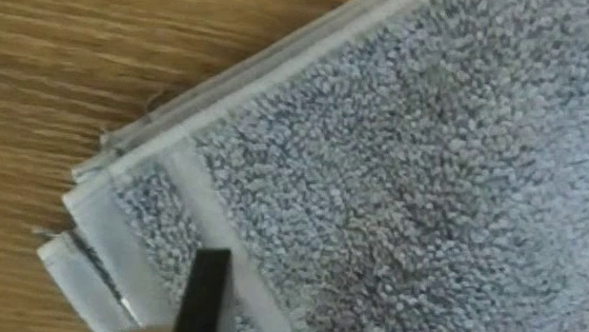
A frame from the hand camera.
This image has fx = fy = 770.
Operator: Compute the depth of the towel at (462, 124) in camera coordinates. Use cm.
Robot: 21.7 cm
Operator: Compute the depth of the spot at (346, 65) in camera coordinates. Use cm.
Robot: 21.7 cm
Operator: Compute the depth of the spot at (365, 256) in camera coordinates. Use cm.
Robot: 22.7 cm
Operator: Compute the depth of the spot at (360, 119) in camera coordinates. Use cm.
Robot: 22.0 cm
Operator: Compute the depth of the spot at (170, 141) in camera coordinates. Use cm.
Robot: 22.3 cm
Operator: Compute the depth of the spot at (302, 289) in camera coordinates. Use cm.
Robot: 22.8 cm
